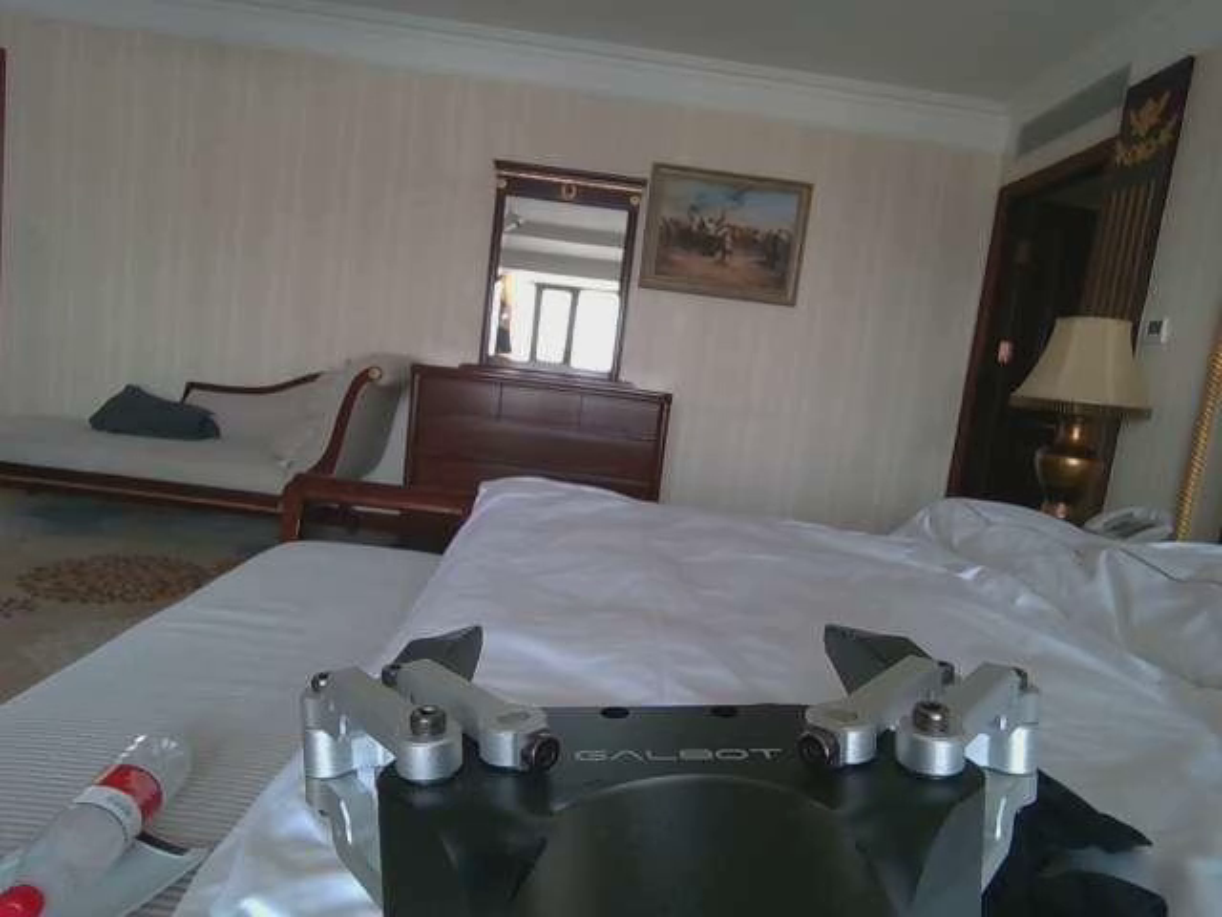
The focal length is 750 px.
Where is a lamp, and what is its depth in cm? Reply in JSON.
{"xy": [1083, 377], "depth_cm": 247.4}
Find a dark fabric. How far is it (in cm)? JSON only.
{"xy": [134, 411], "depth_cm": 331.7}
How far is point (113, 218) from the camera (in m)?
3.552
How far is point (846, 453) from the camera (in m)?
3.856
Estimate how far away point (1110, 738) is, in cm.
79.0
